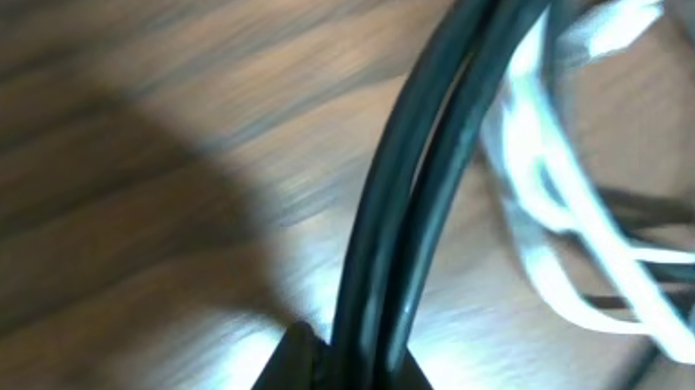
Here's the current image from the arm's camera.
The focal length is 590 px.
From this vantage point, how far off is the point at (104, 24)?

98 mm.

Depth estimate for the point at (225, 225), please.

110 mm.

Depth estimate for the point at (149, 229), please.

105 mm.

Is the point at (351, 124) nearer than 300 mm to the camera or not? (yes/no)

Yes.

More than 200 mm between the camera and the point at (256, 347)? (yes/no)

No.

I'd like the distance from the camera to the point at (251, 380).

116 mm.

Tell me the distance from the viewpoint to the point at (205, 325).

111 mm.

